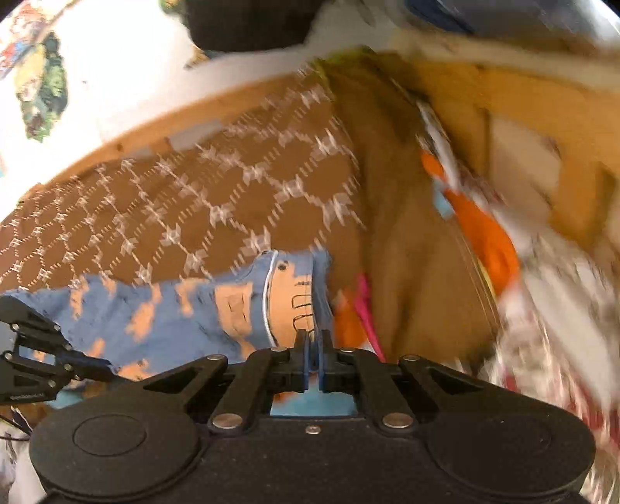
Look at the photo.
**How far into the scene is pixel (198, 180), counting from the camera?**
0.450 m

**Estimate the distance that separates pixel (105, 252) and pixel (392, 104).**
0.538 m

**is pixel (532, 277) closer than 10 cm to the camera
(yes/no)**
no

